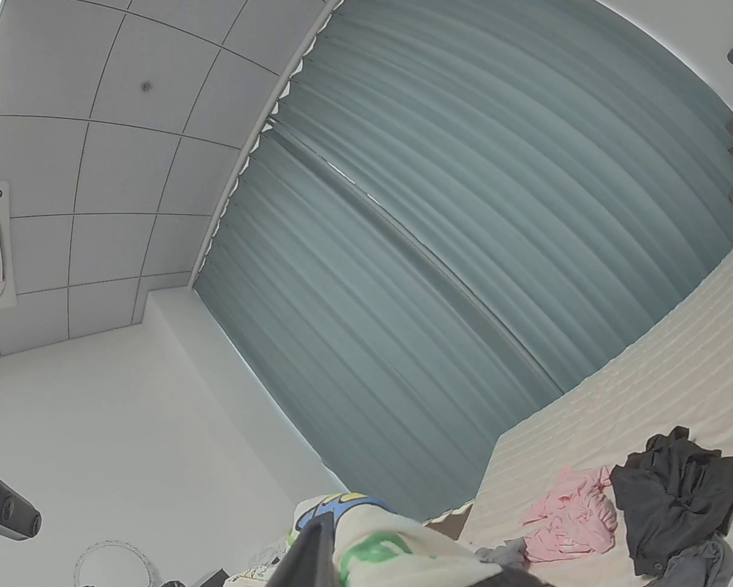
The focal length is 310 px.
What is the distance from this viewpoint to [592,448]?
0.714 meters

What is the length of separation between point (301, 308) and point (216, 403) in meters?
0.972

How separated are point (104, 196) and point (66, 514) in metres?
2.017

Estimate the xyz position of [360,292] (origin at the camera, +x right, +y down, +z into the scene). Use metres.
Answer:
(-0.038, -0.008, 1.964)

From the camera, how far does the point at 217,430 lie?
2.094 m

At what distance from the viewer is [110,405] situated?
178.6 centimetres

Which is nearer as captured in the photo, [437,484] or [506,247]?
[506,247]

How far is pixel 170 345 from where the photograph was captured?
2.308 m

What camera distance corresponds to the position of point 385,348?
192.1 centimetres

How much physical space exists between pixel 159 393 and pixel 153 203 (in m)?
1.483

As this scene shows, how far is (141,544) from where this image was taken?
1.231m

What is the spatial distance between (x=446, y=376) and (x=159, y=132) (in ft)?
7.480

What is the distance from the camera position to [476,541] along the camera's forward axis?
721 millimetres

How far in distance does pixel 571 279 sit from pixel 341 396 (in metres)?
1.580

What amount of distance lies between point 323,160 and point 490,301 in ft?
4.315

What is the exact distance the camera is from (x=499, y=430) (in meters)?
1.616

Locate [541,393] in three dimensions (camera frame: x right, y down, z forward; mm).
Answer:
(925, 484, 1479)

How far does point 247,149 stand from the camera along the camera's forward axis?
222.9cm

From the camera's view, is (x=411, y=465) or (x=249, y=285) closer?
(x=411, y=465)

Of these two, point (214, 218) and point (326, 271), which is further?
point (214, 218)

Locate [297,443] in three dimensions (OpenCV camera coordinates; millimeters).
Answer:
(-527, 1154, 2211)
